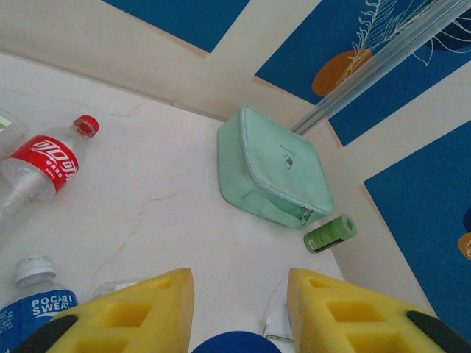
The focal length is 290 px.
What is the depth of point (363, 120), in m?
0.754
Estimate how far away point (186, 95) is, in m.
0.646
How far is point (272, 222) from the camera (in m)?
0.620
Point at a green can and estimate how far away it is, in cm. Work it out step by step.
Position in the image: (329, 233)
Edge pixels: (305, 246), (353, 222)
Span in the image = sqrt((353 - 305)^2 + (246 - 222)^2) = 54 px
True span: about 11.6 cm
Depth = focal length * true span / span in the image = 290 * 11.6 / 54 = 62.3 cm
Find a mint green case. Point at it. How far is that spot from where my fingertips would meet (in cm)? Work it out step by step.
Where the fingertips would meet: pixel (240, 283), depth: about 9.4 cm
Mint green case: pixel (272, 169), depth: about 56.5 cm
Ahead = object depth - fingertip depth = 56.5 - 9.4 = 47.1 cm
Right of the fingertips: about 7.0 cm
Down from the fingertips: about -4.8 cm
Straight-line distance = sqrt(ahead^2 + right^2 + down^2) = sqrt(47.1^2 + 7.0^2 + (-4.8)^2) = 47.9 cm
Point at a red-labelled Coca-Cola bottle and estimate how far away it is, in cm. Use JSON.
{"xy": [45, 158], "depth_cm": 31.7}
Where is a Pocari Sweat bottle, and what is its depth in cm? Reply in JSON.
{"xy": [29, 309], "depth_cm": 24.4}
